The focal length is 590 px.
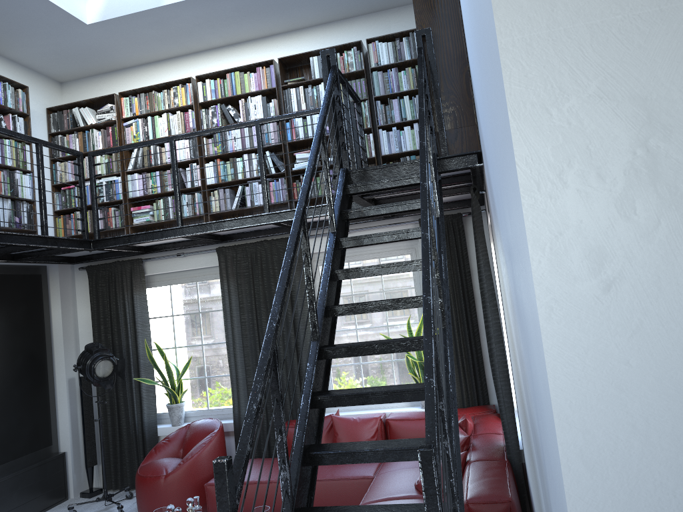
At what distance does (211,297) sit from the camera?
6315mm

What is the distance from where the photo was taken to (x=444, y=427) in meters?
1.92

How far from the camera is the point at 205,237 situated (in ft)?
19.0

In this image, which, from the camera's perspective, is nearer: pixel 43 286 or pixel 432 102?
pixel 432 102

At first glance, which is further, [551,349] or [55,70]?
[55,70]

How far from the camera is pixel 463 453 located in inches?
153

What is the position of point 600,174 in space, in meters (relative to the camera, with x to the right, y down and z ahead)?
(0.44, -0.10, 1.01)

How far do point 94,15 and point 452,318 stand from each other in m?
4.37

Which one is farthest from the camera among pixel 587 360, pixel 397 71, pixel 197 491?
pixel 397 71

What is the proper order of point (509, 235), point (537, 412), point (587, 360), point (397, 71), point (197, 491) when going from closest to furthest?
1. point (587, 360)
2. point (537, 412)
3. point (509, 235)
4. point (197, 491)
5. point (397, 71)

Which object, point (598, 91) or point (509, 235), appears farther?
point (509, 235)

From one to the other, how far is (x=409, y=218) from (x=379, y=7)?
2119 mm

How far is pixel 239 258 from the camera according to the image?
599 cm

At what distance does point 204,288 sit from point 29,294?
174cm

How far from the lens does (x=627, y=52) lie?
102 cm

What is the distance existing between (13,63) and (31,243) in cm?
244

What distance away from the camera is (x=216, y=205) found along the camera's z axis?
19.5 ft

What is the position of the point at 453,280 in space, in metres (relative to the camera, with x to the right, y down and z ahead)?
(1.03, 0.44, 5.46)

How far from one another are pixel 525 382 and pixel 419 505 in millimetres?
574

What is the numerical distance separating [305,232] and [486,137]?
886 millimetres

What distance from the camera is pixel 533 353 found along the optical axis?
1.32m

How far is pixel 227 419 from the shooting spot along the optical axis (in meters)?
6.15

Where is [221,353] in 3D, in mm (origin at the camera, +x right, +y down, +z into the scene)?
(-1264, 1282, 6241)
